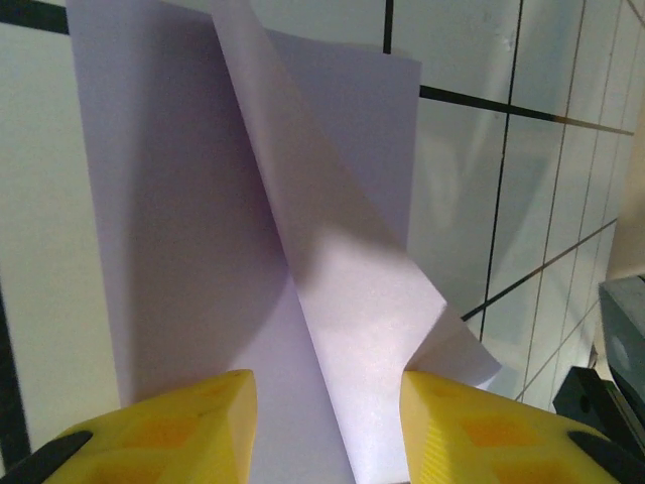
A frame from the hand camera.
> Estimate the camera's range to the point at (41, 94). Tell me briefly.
The camera is 6.1 cm from the point at (41, 94).
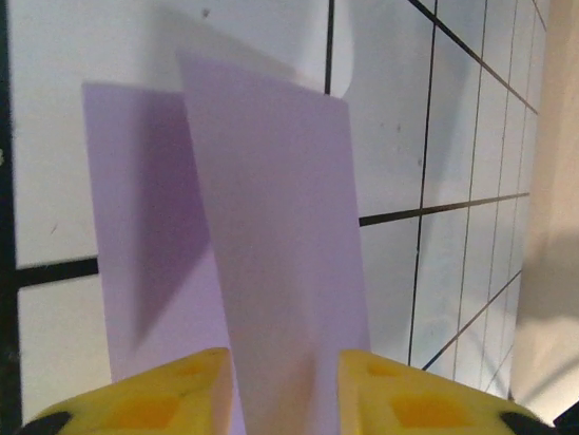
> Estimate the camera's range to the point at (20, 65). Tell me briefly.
The camera is 6.8 cm from the point at (20, 65).
